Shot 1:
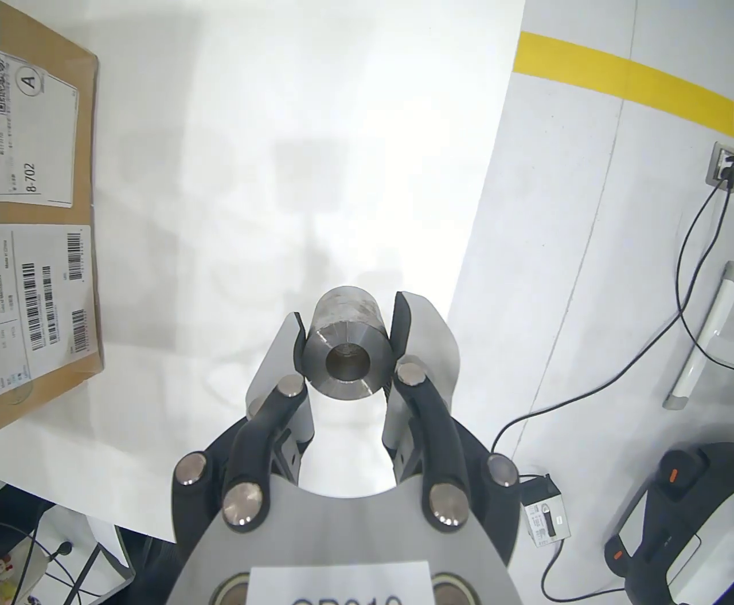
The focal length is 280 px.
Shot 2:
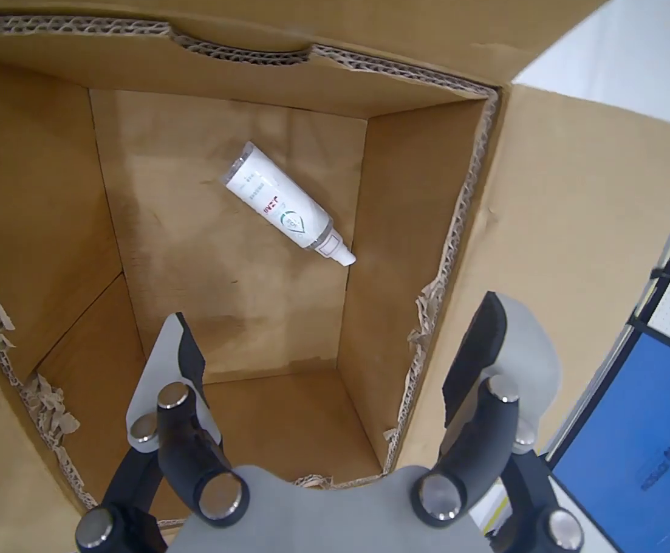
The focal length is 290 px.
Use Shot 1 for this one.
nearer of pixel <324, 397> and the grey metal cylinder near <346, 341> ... grey metal cylinder near <346, 341>
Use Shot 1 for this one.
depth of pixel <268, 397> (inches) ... 3.1
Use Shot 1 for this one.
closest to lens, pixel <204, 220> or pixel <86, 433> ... pixel <204, 220>
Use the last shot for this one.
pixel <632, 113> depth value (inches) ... 5.0
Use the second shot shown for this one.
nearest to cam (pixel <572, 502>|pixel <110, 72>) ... pixel <110, 72>
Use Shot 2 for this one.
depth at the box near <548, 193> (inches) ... 5.8
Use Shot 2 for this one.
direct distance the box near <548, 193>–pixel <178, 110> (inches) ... 10.4
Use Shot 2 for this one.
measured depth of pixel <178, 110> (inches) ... 9.2
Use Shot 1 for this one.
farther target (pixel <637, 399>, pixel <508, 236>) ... pixel <637, 399>
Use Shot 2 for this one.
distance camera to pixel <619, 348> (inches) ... 69.3
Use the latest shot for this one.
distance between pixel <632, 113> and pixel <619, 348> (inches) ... 95.5
